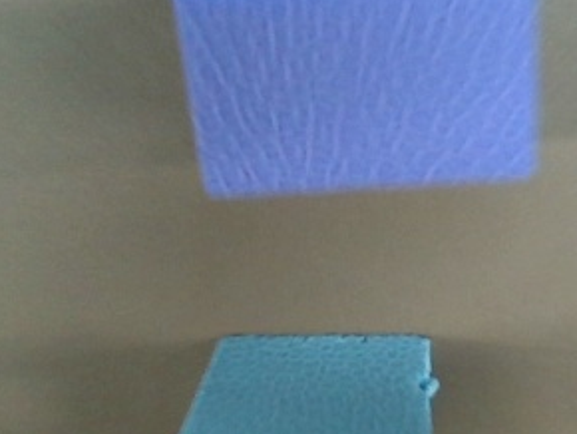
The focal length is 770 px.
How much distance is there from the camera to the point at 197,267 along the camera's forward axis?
219 millimetres

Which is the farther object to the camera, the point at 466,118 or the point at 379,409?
the point at 379,409

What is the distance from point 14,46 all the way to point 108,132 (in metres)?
0.031

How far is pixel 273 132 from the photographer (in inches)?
5.43

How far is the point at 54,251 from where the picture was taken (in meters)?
0.225

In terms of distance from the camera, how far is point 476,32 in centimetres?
12.8

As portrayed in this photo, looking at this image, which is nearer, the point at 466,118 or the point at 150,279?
the point at 466,118

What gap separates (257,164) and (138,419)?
130 mm

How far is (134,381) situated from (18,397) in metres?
0.040

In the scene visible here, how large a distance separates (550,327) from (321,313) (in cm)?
6.4

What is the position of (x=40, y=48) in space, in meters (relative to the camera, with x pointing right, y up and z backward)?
(-0.063, 0.042, -0.207)

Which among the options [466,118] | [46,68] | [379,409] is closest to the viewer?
[466,118]

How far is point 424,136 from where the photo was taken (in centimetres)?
13.4

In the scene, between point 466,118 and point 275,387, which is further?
point 275,387

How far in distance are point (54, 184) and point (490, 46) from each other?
0.440 feet

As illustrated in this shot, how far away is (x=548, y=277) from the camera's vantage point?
0.203 metres

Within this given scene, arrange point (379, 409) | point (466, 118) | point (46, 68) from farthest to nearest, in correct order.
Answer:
1. point (46, 68)
2. point (379, 409)
3. point (466, 118)

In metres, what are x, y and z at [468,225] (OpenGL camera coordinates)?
(0.048, -0.003, -0.202)

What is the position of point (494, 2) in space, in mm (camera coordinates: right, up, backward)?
(33, 34, -126)

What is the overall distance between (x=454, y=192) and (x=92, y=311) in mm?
111

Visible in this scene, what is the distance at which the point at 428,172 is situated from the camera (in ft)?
0.446

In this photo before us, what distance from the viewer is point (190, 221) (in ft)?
0.707

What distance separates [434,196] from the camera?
20.1 cm
